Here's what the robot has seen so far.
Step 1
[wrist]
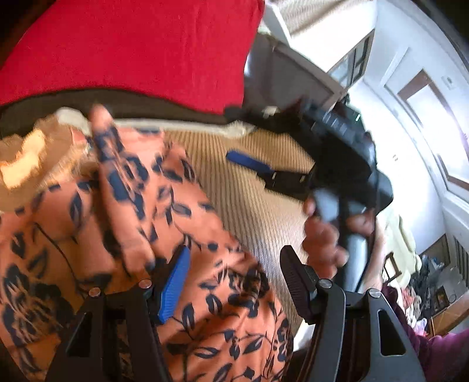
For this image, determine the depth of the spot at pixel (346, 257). ~4.8 in
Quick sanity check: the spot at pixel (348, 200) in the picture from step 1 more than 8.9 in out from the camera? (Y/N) N
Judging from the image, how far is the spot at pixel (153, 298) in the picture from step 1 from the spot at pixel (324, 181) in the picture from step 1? ~5.4 in
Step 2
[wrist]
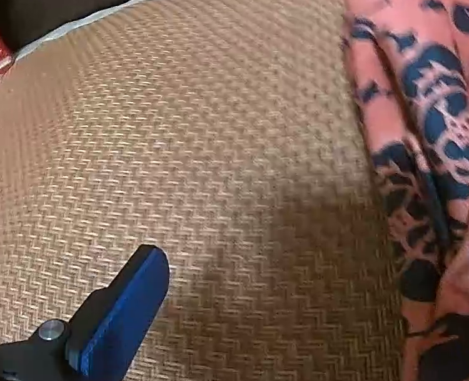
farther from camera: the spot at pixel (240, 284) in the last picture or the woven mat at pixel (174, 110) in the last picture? The woven mat at pixel (174, 110) in the last picture
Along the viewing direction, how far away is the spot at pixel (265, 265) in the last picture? ~6.7 in
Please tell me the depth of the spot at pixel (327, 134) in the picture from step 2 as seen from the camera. ~7.7 in
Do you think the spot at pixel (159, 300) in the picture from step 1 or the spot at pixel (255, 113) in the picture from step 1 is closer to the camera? The spot at pixel (159, 300) in the picture from step 1
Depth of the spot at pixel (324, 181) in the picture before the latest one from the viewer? ~5.0 in
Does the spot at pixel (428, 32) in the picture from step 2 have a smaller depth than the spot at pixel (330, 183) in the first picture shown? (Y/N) N
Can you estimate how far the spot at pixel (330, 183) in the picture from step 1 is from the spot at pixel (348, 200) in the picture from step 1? ~1.0 in
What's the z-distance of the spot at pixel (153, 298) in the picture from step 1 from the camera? ~2.7 in
